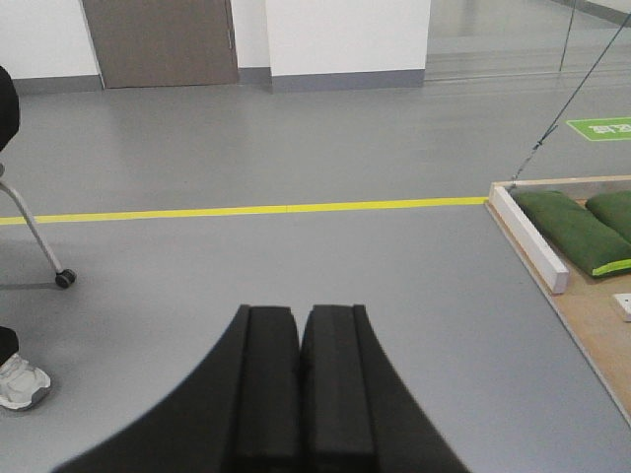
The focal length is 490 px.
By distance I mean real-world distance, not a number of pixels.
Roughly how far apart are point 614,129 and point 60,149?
2769mm

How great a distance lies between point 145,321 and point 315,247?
1.949 ft

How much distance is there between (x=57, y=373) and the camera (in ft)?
4.177

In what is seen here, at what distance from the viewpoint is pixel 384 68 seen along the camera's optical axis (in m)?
3.068

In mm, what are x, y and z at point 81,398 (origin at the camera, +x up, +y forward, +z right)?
(-450, 1201, -542)

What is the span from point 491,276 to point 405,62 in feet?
6.336

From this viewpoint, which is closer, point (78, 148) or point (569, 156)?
point (569, 156)

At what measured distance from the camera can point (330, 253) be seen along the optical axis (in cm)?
163.8

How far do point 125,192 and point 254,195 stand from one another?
56.7 centimetres

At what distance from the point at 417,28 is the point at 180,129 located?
5.012ft

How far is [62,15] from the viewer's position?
3149 millimetres

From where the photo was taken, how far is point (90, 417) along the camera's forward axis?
1154 millimetres

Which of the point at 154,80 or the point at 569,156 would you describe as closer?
the point at 569,156

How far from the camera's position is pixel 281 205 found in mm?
1935

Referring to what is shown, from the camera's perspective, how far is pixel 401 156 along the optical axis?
225.9 cm

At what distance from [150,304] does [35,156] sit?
4.781 ft

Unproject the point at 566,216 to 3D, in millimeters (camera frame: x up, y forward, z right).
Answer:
(-6, 1569, 838)

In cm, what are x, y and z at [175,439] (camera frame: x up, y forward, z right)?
(-3.8, 8.3, -2.2)

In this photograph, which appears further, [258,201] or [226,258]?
[258,201]

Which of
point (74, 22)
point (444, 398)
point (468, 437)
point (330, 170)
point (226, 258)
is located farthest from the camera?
point (74, 22)

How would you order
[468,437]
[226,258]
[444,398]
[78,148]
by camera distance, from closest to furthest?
1. [468,437]
2. [444,398]
3. [226,258]
4. [78,148]

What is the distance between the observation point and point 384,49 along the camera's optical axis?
3.011 meters

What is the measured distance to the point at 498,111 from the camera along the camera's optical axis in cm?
265.9
